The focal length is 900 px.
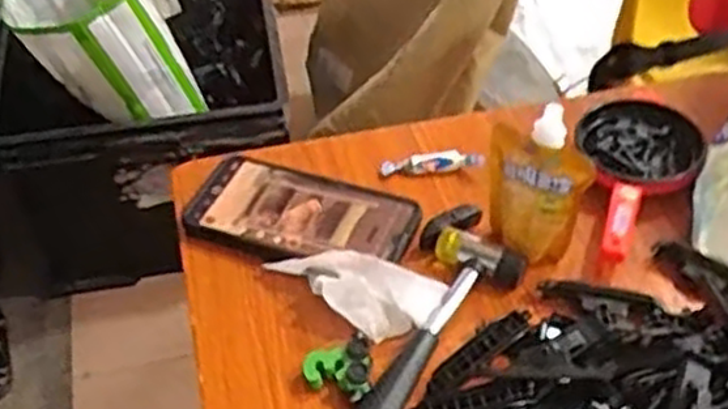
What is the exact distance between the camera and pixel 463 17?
129.4 centimetres

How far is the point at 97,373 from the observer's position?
1.360 metres

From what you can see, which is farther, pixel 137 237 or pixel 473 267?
pixel 137 237

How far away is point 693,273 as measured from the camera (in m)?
0.608

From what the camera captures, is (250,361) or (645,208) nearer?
(250,361)

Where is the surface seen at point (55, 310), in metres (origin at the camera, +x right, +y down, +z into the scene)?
(-0.506, 0.175, 1.462)

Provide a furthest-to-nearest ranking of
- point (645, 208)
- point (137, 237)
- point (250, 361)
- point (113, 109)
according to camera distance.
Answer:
point (137, 237)
point (113, 109)
point (645, 208)
point (250, 361)

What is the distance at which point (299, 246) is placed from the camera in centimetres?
63.4

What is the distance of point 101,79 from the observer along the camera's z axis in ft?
4.076

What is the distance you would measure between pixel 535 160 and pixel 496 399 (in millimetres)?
159

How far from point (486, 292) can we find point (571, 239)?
0.267 feet

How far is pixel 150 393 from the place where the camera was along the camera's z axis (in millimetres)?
1350

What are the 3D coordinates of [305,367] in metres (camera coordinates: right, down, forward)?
(-0.036, 0.102, 0.552)

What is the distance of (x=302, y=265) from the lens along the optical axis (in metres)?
0.609

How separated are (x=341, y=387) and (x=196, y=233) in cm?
17.0

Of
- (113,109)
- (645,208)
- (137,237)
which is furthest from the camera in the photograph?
(137,237)

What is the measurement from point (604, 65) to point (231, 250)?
0.624m

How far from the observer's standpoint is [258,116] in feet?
4.263

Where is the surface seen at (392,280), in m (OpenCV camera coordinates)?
(0.019, 0.050, 0.577)

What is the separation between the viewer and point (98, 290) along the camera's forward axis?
1.477 m

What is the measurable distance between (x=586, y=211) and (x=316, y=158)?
22.0 cm

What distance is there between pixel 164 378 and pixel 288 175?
0.784 metres
